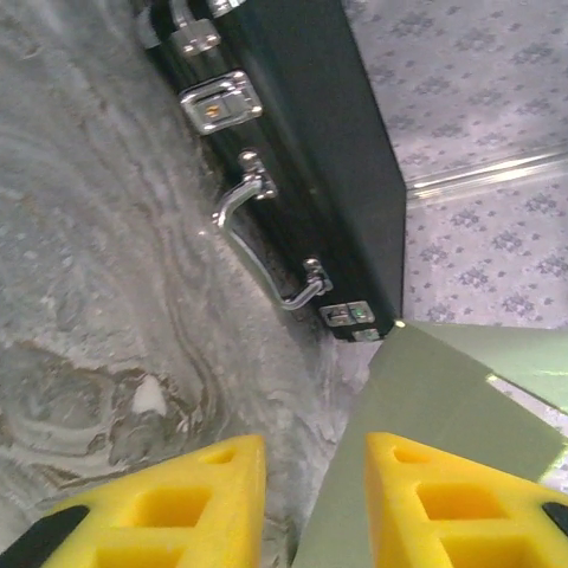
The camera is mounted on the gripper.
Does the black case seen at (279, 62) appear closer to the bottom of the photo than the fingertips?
no
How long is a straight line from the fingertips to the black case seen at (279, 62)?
22.0 cm
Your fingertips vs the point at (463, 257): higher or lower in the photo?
lower
